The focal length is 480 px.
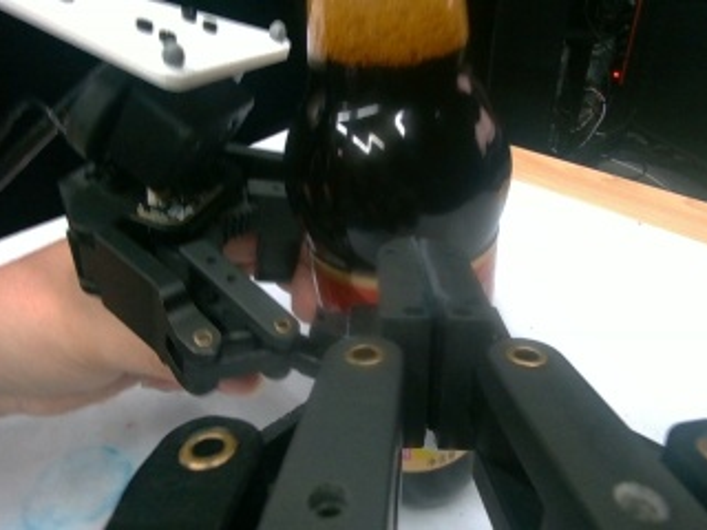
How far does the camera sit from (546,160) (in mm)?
497

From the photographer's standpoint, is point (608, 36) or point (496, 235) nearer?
point (496, 235)

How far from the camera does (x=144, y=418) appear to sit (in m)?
0.264

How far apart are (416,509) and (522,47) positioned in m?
1.476

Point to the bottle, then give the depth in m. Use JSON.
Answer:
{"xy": [398, 155], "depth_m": 0.115}

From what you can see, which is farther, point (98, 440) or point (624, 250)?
point (624, 250)

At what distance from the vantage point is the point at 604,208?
0.415 m

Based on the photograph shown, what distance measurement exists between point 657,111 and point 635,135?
0.142 metres

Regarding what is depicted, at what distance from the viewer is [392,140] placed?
11.5cm

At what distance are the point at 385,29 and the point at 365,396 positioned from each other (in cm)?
8.4

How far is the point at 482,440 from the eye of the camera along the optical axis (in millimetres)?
77

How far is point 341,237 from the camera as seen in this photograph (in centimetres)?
12.7

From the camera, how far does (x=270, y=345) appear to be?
0.138m

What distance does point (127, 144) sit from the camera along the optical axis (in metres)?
0.137

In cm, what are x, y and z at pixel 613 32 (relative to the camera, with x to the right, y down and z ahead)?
(89.2, -80.3, 159.3)

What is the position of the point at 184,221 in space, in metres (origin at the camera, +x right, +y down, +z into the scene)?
(-0.051, -0.013, 0.148)

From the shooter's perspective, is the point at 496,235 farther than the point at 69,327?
No

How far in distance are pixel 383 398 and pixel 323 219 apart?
0.242 ft
